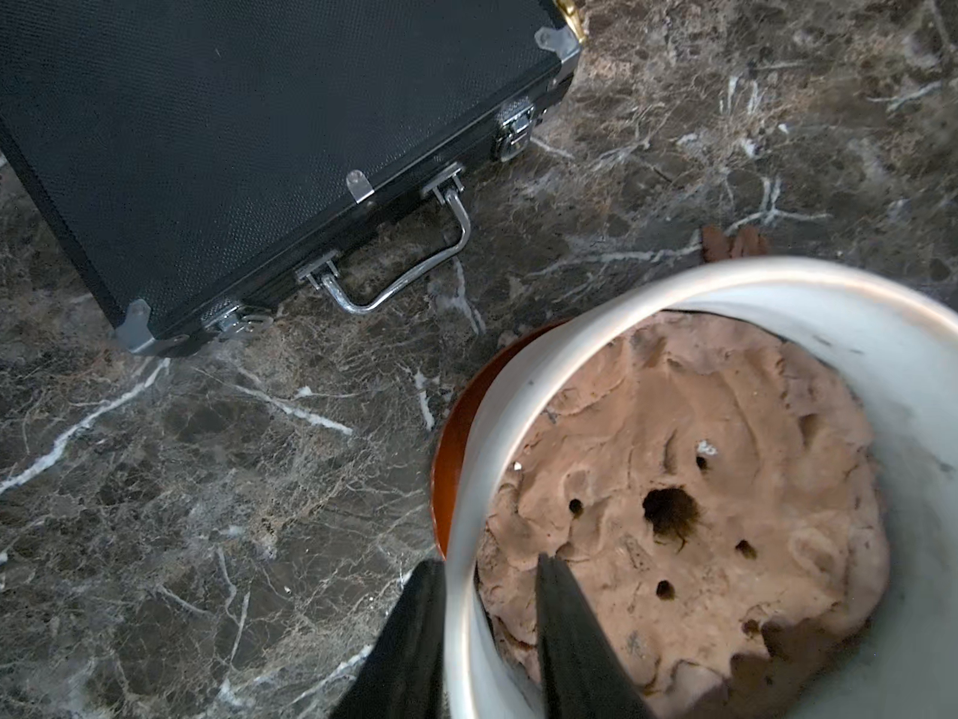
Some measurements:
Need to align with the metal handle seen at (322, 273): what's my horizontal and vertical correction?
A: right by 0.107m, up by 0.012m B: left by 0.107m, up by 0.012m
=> B
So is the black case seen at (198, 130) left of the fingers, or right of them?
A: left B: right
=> A
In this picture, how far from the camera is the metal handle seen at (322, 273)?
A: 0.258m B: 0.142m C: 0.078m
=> A
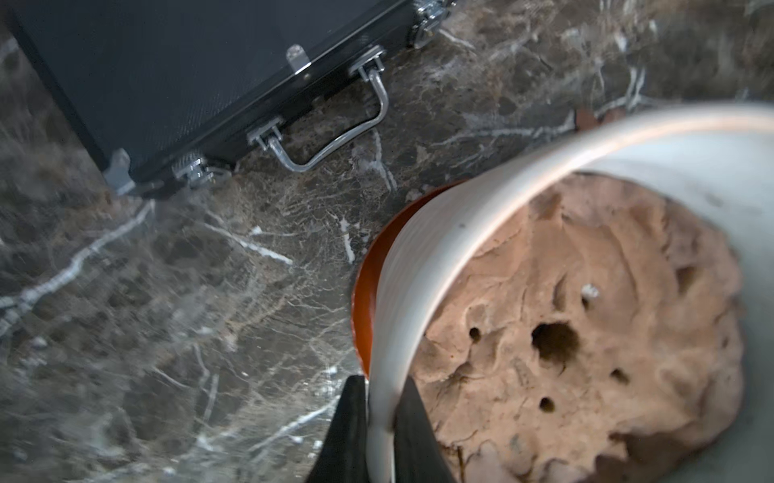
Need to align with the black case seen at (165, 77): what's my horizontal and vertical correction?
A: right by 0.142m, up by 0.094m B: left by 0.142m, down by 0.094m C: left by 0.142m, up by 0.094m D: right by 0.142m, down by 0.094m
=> C
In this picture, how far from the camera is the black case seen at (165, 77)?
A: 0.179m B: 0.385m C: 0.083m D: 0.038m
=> A
